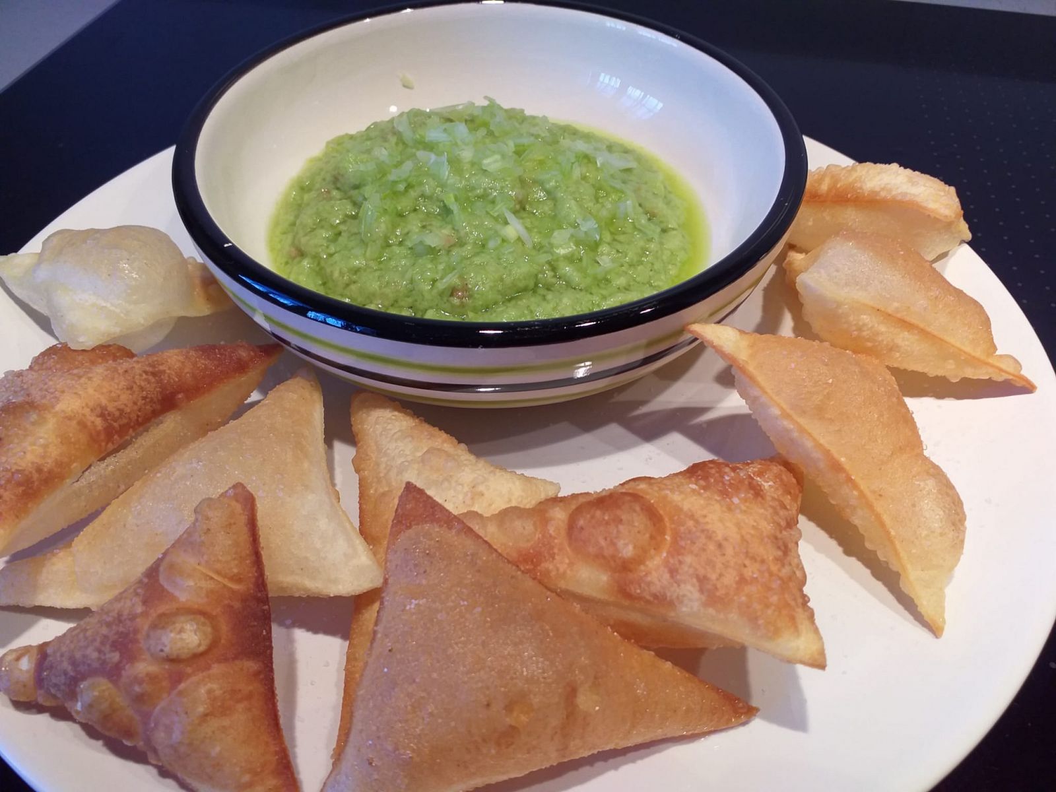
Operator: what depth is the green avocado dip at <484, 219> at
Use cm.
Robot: approximately 27 centimeters
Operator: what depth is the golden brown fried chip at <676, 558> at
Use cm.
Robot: approximately 20 centimeters
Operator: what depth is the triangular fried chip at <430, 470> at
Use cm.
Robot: approximately 23 centimeters
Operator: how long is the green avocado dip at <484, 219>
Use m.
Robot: approximately 0.10 meters
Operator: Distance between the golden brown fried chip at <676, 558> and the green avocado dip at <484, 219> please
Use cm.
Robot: approximately 10 centimeters
